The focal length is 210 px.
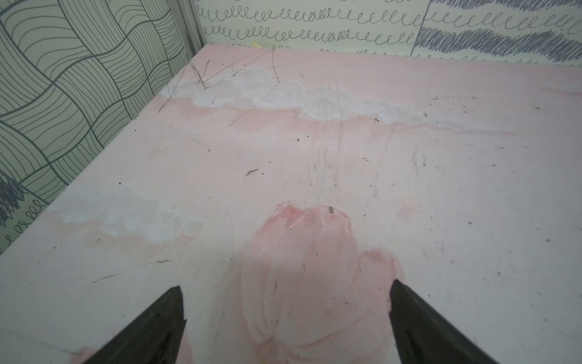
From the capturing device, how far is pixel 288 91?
287 mm

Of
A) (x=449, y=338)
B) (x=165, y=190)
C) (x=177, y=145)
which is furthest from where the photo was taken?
(x=177, y=145)

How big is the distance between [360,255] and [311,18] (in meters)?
0.35

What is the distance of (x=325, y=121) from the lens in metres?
0.25

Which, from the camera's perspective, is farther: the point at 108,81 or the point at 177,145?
the point at 108,81

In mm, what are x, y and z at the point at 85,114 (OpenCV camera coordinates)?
(-251, -78, 257)

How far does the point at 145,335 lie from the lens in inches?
2.80

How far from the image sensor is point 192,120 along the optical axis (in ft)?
0.86

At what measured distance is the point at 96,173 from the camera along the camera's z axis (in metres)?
0.22

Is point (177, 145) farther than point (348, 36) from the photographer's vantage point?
No

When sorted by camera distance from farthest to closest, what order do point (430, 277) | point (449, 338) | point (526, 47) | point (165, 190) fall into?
point (526, 47), point (165, 190), point (430, 277), point (449, 338)

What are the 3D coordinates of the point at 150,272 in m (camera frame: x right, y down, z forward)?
(-0.102, 0.062, 0.157)

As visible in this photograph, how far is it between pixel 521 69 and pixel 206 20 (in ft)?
1.61

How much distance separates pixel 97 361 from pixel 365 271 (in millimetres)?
140

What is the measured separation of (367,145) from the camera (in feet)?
0.73

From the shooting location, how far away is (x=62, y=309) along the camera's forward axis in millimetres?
145

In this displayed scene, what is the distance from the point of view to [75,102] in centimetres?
24.8

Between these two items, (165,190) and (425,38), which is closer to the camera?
(165,190)

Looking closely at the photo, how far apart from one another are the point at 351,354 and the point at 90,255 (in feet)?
0.65

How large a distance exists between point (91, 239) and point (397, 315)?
224 millimetres

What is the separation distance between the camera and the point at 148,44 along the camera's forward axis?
326 mm

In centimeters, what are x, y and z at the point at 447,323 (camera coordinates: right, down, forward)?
(5.2, 4.4, 7.3)

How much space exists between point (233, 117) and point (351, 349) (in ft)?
0.77
